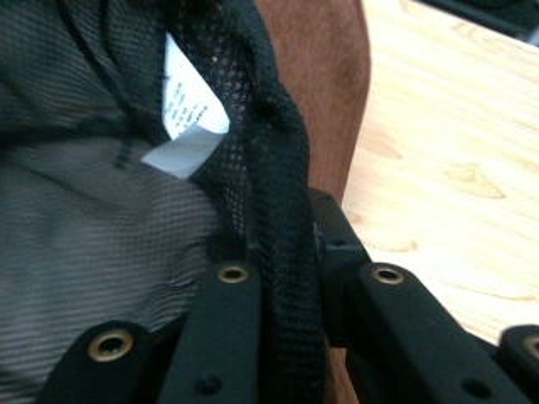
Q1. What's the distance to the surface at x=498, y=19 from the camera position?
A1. It's about 61.3 in away.

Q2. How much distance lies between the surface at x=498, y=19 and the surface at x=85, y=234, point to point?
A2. ~74.7 in

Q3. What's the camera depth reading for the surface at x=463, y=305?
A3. The surface at x=463, y=305 sits about 7.5 in away.

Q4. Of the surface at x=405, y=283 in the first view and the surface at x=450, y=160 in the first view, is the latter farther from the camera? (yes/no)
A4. Yes

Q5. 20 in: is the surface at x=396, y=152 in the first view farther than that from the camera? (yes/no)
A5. No

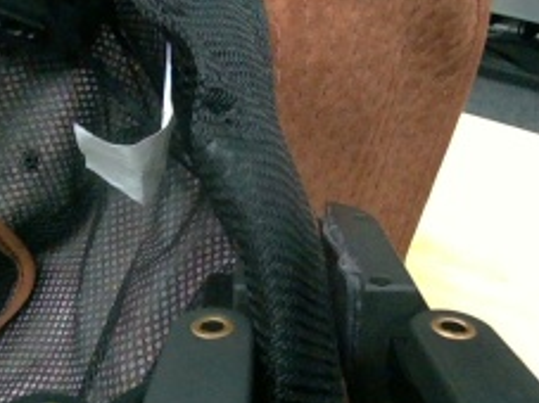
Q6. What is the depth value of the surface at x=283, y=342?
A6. 2.9 in.

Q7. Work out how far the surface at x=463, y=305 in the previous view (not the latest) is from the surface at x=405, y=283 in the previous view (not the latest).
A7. Around 5.7 in, point to point.

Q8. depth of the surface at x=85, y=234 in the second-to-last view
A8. It's 6.6 in away.

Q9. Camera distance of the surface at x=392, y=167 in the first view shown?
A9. 9.1 in or so.

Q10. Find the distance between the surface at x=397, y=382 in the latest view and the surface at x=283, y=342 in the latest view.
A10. Roughly 0.7 in in a straight line.

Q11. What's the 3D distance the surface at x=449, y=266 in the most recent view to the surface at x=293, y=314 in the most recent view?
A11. Around 12.1 in.

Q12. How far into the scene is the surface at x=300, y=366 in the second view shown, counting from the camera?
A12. The camera is 2.9 in from the surface at x=300, y=366 in the second view shown.

